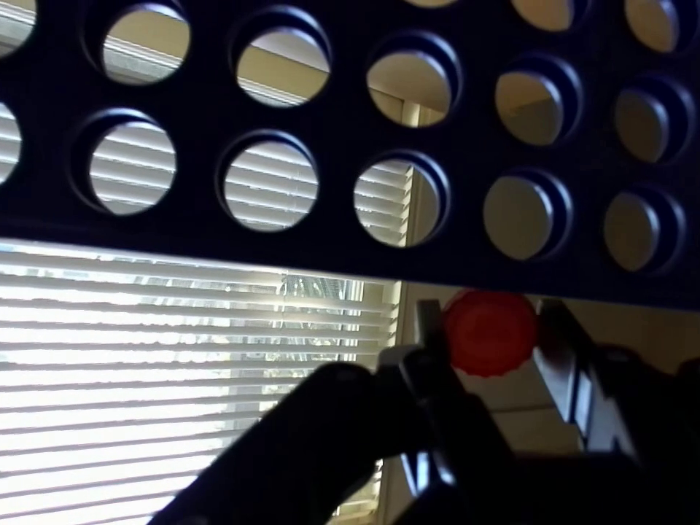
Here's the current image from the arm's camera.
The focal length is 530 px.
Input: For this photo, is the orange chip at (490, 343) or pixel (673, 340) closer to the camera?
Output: the orange chip at (490, 343)
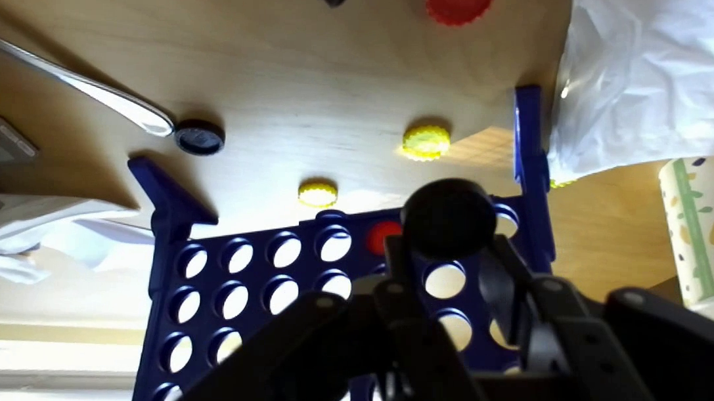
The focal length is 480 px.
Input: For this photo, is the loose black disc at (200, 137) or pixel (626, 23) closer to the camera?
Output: pixel (626, 23)
